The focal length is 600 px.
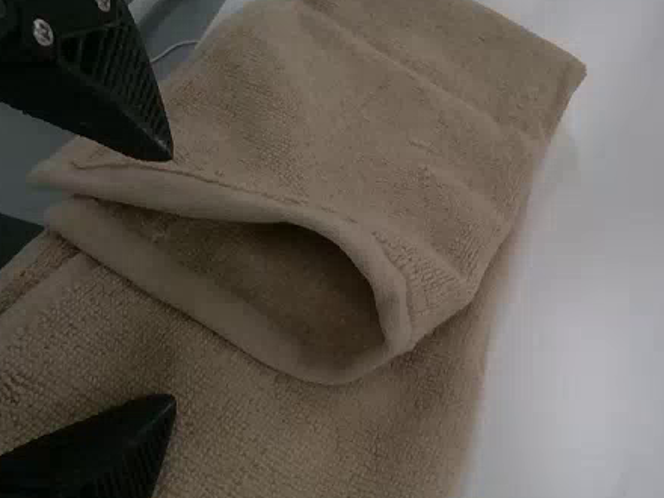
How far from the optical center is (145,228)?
23.5cm

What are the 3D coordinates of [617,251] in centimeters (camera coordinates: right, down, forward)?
(17.3, 0.1, 34.4)

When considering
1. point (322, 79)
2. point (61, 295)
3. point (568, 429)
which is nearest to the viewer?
point (61, 295)

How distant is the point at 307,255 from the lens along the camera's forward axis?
247 millimetres

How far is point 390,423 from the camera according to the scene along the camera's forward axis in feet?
0.710

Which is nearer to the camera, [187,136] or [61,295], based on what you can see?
[61,295]

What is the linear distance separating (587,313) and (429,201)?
10.6 centimetres

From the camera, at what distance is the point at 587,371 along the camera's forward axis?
0.905ft

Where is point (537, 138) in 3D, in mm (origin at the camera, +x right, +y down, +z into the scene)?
(125, -68, 354)

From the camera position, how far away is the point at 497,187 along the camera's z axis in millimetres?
312

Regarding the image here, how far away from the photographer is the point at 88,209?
9.22 inches

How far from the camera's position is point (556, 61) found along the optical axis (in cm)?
39.6

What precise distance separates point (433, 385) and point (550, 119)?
0.217 metres

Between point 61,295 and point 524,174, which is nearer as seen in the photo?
point 61,295

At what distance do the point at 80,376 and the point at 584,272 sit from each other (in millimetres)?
256

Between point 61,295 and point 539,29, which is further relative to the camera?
point 539,29

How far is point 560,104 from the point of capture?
0.377 meters

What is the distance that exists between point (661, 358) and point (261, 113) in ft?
0.792

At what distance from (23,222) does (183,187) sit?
639 millimetres

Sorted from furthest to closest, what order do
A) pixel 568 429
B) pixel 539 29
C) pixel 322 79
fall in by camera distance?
pixel 539 29, pixel 322 79, pixel 568 429

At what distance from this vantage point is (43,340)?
203mm

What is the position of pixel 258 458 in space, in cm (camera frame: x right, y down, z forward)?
(-2.4, 6.9, 19.5)

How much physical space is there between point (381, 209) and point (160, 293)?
0.105 metres
